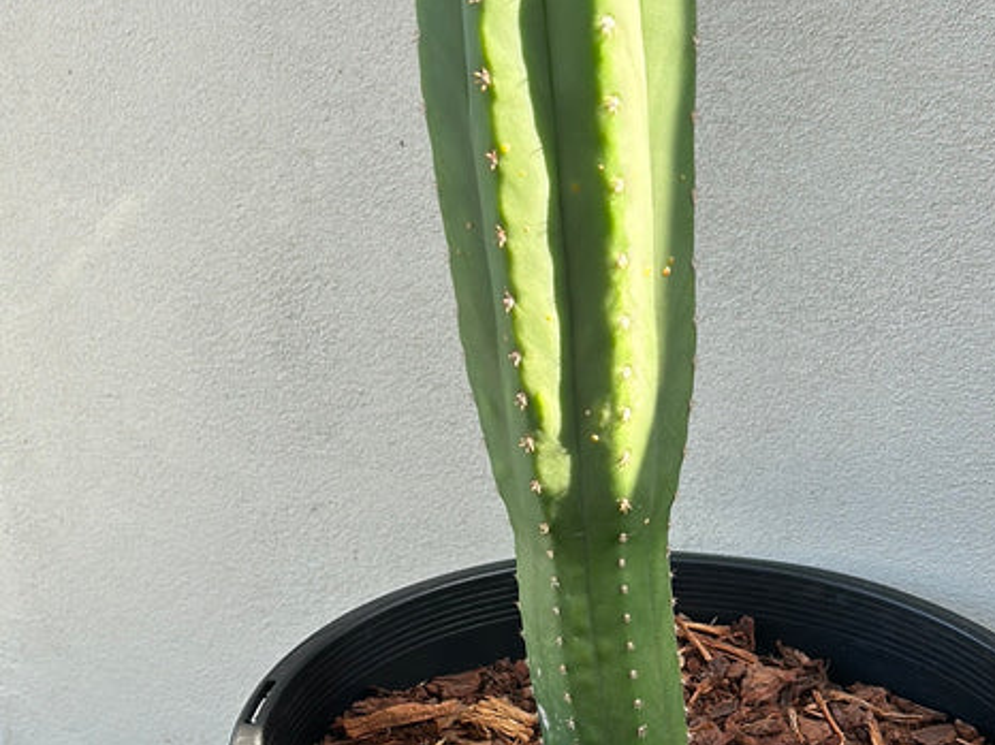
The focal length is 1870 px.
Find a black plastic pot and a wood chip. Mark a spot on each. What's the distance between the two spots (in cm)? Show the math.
Black plastic pot: pixel (705, 594), depth ≈ 74.7 cm
Wood chip: pixel (398, 718), depth ≈ 70.3 cm
Gap across the image ≈ 12.5 cm
Depth gap = 74.7 - 70.3 = 4.4 cm
Total distance = √(gap across the image² + depth gap²) = √(12.5² + 4.4²) = 13.3 cm
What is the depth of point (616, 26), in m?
0.545
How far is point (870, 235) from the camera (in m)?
0.731
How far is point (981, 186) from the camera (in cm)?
70.9
